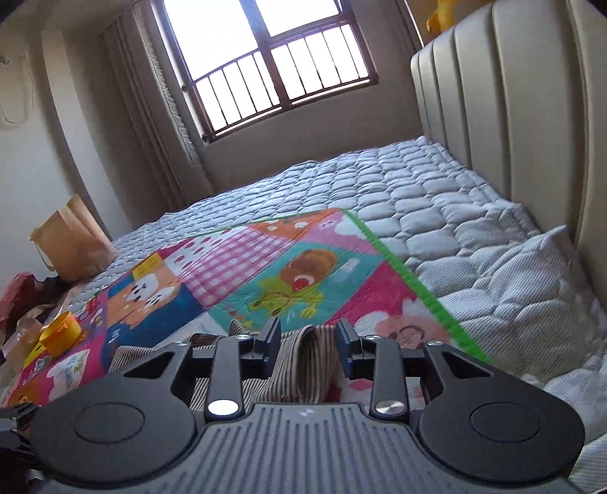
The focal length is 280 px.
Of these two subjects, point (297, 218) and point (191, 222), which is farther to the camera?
point (191, 222)

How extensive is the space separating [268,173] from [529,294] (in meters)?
1.905

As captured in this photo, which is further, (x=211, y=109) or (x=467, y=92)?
(x=211, y=109)

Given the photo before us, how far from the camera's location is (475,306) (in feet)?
0.703

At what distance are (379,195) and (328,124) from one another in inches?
54.00

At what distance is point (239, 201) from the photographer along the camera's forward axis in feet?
3.051

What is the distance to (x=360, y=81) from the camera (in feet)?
5.162

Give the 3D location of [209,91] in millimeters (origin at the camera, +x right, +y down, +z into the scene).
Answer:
(-734, -1258, 1784)

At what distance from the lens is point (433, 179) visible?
52.6 centimetres

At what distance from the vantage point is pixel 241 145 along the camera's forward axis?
1.867m

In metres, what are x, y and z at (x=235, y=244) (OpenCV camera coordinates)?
(-0.142, -0.026, 0.553)

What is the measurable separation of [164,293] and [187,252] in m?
0.205

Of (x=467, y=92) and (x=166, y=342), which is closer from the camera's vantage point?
(x=166, y=342)

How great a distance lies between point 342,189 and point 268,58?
1.578 m

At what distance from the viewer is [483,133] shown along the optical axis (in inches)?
15.57

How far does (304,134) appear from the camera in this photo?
1.756 metres

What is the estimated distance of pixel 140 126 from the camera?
1.773 meters
